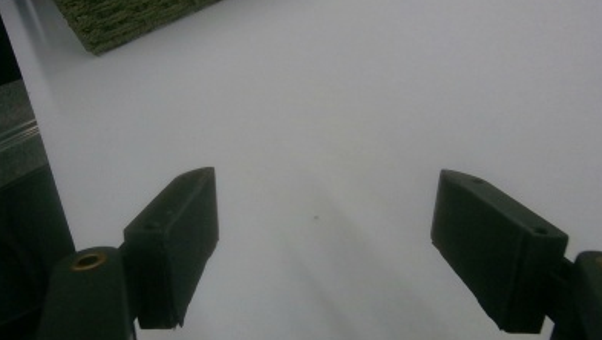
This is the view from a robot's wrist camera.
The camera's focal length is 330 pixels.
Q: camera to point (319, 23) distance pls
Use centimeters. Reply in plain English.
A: Roughly 32.2cm.
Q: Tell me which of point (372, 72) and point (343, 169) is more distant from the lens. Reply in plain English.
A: Point (372, 72), I'd say.
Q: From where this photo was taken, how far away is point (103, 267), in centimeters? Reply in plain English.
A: 6.3cm, roughly.
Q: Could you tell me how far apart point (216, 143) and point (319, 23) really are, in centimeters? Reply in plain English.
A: approx 16.5cm
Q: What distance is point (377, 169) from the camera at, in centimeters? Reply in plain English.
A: Around 22.5cm.
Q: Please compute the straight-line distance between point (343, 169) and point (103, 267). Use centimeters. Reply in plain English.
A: I'd say 17.8cm.
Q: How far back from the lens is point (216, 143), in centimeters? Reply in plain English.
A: The depth is 24.6cm.
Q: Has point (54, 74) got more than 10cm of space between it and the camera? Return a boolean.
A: True
